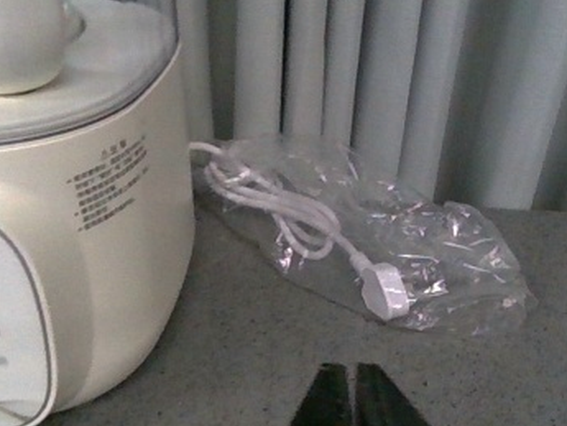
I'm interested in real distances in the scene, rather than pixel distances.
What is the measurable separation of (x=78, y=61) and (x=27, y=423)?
0.161 metres

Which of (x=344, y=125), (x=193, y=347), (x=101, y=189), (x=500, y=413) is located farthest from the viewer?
(x=344, y=125)

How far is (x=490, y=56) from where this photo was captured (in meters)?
0.507

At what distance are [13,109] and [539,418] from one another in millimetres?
299

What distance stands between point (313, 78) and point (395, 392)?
424mm

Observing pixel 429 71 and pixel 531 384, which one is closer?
pixel 531 384

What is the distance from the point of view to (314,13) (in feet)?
1.521

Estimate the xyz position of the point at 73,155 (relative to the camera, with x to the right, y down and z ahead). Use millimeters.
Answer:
(-79, -21, 246)

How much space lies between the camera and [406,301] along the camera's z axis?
15.60 inches

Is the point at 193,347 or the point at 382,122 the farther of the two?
the point at 382,122

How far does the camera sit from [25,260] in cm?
24.2

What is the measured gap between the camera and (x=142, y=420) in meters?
0.335

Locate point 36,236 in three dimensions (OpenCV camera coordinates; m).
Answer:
(-0.092, 0.009, 0.244)

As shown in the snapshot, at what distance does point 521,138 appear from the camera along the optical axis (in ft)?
1.718

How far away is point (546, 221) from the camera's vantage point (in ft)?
1.742

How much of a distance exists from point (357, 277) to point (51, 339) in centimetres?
22.1

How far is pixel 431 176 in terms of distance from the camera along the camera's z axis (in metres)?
0.540

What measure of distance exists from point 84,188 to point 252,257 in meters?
0.223

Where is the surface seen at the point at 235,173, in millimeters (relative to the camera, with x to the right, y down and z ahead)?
(-37, -30, 505)

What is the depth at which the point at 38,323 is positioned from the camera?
25.8cm

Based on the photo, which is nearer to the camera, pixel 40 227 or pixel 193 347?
pixel 40 227

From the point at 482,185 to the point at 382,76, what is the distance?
5.57 inches

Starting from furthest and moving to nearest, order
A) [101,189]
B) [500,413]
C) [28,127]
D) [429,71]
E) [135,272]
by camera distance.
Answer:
[429,71]
[500,413]
[135,272]
[101,189]
[28,127]
